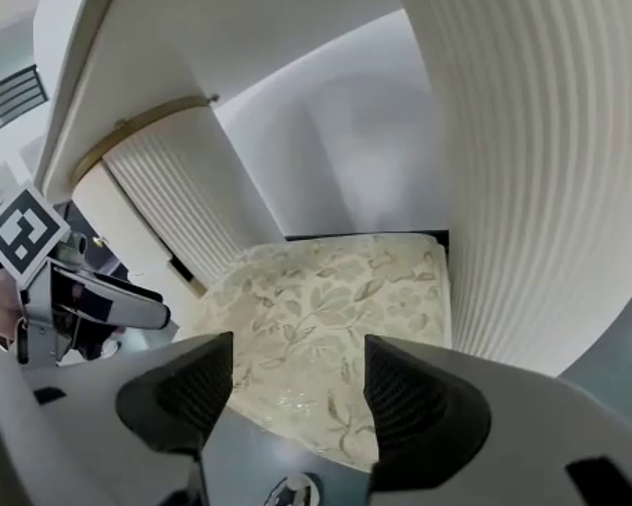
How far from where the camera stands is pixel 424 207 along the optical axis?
2.088ft

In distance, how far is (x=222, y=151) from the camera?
1.333 feet

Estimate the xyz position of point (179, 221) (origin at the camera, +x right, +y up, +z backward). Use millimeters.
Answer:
(-253, 56, -342)

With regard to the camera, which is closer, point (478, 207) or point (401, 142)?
point (478, 207)

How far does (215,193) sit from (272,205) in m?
0.53

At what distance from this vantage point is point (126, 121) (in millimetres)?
228

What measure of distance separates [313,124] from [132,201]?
537 millimetres

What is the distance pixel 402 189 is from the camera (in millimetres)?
626

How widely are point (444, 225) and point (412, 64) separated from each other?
1.609 ft

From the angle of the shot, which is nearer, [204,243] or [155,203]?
[155,203]

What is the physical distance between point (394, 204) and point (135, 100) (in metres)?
0.71

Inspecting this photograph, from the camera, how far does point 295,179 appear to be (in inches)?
29.86

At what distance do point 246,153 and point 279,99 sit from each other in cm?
27.3

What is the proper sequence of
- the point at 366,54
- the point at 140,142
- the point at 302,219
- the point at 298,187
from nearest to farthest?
the point at 140,142
the point at 366,54
the point at 298,187
the point at 302,219

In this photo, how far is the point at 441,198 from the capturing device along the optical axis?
594 millimetres

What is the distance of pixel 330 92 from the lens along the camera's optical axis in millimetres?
495

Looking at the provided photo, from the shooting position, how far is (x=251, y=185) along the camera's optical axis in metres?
0.50

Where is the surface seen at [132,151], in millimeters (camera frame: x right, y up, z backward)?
(-306, 165, -254)

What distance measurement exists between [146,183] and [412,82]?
63.3cm

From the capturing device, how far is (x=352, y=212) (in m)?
0.77

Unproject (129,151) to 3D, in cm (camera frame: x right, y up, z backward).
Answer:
(-31.0, 16.5, -25.1)

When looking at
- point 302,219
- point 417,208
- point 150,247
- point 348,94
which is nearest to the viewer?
point 150,247

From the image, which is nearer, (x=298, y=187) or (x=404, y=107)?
(x=404, y=107)
